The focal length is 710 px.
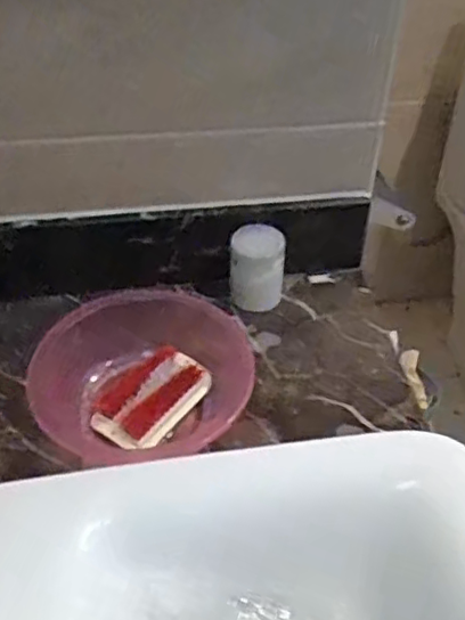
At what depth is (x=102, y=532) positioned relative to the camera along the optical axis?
0.510 m

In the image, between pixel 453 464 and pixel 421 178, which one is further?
pixel 421 178

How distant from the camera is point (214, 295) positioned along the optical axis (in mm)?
826

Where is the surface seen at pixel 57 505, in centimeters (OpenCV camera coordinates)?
(-12.2, 13.6, 51.0)

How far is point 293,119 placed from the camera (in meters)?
0.698

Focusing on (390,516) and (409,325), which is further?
(409,325)

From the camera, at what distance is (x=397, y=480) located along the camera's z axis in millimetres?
555

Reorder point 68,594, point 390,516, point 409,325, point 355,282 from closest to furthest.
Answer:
point 68,594 < point 390,516 < point 355,282 < point 409,325

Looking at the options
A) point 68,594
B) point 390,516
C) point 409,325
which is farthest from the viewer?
point 409,325

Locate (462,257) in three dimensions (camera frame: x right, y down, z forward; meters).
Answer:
(0.468, -0.108, 1.423)

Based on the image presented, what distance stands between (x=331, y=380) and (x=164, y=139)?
29.6 cm

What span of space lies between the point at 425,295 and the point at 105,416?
3.550ft

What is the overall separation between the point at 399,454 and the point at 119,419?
25.8 cm

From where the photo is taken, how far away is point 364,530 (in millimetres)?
540

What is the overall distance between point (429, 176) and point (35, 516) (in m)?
1.107

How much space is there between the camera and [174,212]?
75.8 cm

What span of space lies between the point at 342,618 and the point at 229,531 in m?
0.099

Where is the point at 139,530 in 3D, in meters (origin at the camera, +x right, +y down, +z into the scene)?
(-0.066, 0.157, 0.520)

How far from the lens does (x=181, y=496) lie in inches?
21.12

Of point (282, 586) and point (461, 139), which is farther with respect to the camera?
point (461, 139)

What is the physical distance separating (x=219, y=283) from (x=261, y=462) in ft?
1.006

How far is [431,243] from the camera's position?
1.473m

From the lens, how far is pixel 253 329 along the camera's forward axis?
77.2 centimetres
